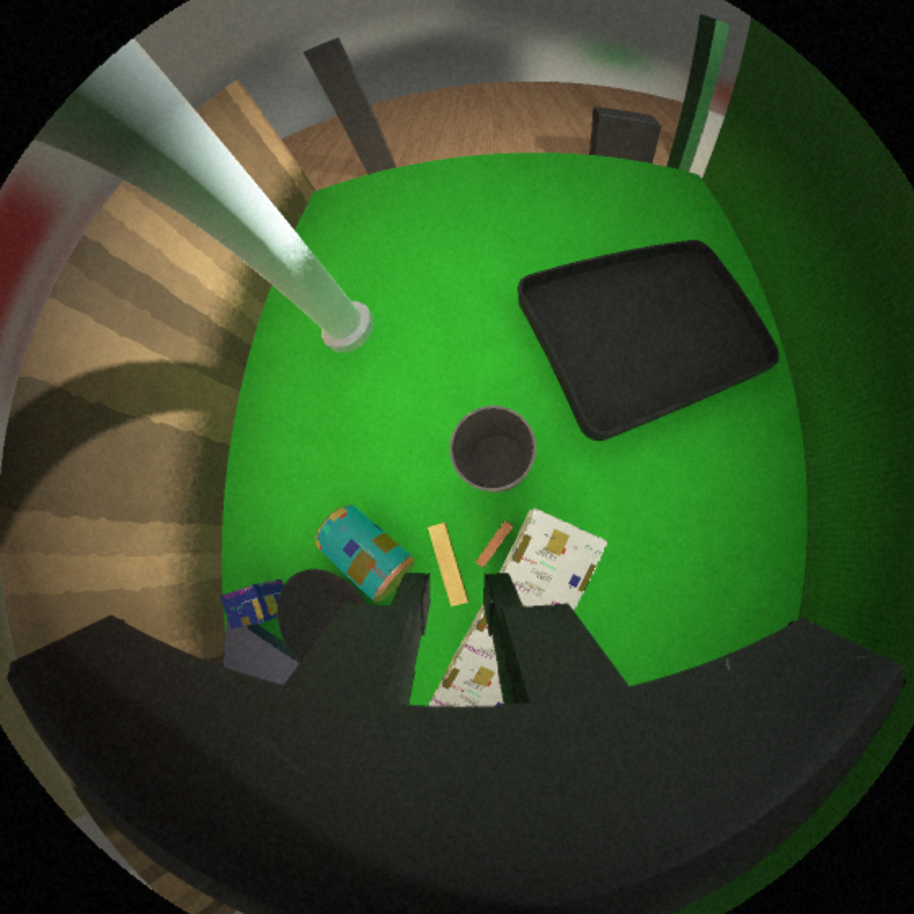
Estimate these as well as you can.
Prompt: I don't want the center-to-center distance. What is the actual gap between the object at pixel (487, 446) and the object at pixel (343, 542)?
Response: 4 inches.

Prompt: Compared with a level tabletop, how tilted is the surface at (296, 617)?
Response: 48°.

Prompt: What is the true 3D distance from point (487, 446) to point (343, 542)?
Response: 8 inches.

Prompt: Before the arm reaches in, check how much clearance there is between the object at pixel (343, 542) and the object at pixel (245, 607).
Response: 5 inches.

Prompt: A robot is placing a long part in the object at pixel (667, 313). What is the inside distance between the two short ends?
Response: 15 inches.

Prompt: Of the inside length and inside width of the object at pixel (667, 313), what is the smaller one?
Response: 10 inches.

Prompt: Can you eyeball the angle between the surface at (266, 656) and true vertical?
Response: 90°.

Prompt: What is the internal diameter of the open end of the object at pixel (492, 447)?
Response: 3 inches.

